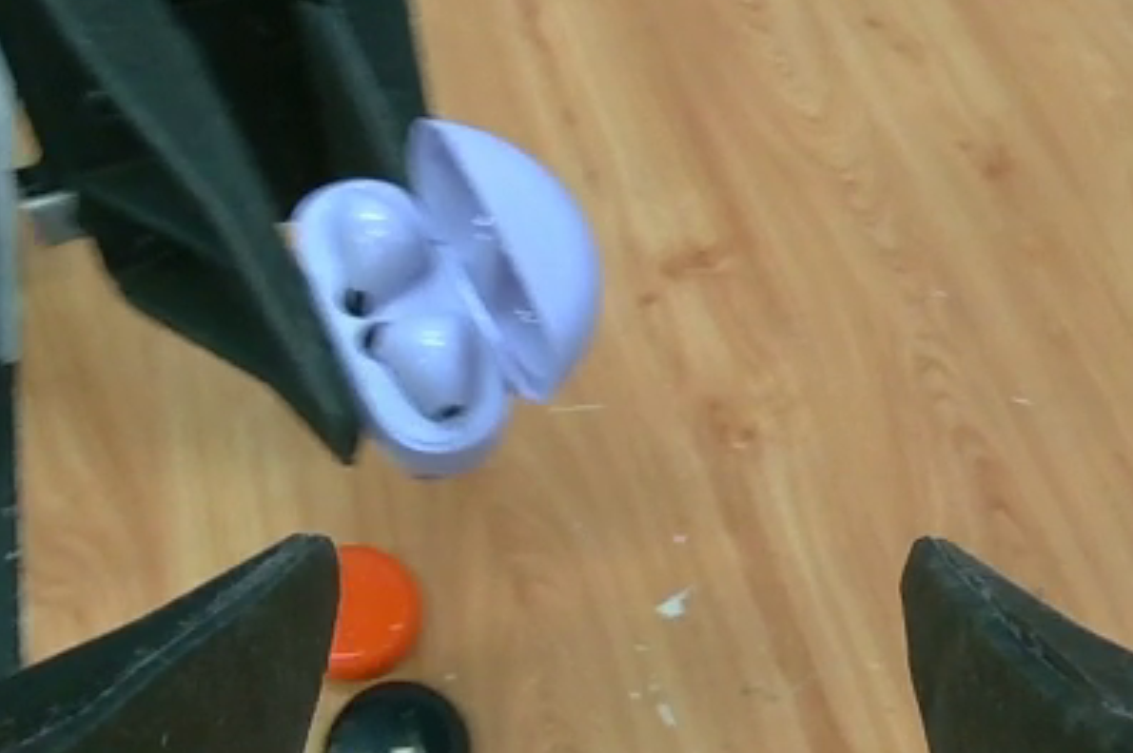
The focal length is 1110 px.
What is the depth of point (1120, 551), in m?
0.467
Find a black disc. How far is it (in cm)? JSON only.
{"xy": [398, 748], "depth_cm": 36.3}
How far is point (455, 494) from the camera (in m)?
0.434
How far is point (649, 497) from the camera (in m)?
0.446
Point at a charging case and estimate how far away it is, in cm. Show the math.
Location: (486, 243)
Endpoints: (344, 363), (575, 206)
Size in pixels = sqrt((575 - 344)^2 + (363 - 206)^2) = 279 px
True size ≈ 4.3 cm
Depth = focal length * true size / size in pixels = 1110 * 4.3 / 279 = 17.1 cm
